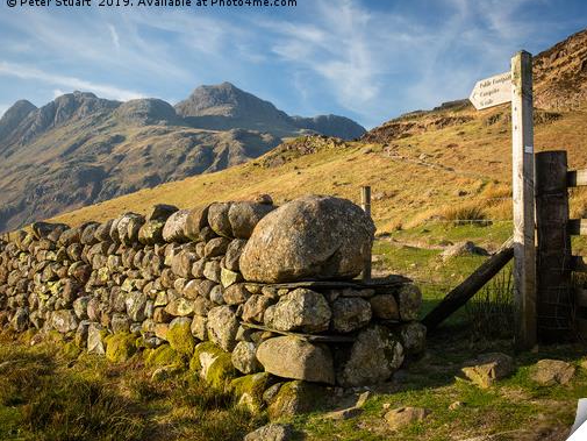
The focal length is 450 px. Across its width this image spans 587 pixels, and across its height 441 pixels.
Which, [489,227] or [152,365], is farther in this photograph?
[489,227]

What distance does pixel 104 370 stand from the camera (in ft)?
20.4

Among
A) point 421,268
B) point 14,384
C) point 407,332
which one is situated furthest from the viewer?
point 421,268

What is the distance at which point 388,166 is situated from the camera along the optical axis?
3174 cm

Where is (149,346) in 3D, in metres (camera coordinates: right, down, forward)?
(-2.08, 1.81, 6.44)

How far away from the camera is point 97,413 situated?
4.29 m

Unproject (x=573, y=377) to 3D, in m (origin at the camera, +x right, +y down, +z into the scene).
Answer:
(2.49, 1.39, 4.03)

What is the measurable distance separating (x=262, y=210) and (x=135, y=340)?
3060mm

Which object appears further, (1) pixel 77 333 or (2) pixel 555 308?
(1) pixel 77 333

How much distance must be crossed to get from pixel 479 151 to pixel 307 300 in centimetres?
2781

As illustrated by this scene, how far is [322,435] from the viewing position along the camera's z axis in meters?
3.77

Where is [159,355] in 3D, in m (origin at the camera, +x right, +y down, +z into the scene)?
(-1.82, 1.83, 6.05)

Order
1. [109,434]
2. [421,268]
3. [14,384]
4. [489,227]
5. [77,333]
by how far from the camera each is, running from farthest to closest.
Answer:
[489,227] > [421,268] > [77,333] > [14,384] > [109,434]

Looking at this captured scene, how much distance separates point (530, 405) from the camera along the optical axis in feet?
12.2

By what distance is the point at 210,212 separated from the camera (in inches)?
230

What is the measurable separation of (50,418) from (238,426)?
2.08m

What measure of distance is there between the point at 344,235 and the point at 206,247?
2056 mm

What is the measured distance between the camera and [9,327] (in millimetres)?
9488

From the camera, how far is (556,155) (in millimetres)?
4985

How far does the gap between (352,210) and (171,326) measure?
3094mm

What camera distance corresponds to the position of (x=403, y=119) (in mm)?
61985

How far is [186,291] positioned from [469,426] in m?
3.79

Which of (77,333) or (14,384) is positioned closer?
(14,384)
